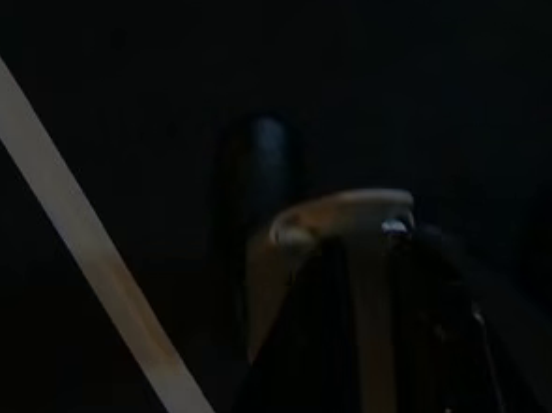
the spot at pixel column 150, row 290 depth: 615 millimetres
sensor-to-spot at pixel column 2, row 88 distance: 592 millimetres
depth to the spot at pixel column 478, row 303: 80 millimetres
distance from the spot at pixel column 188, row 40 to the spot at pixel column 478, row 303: 545 millimetres
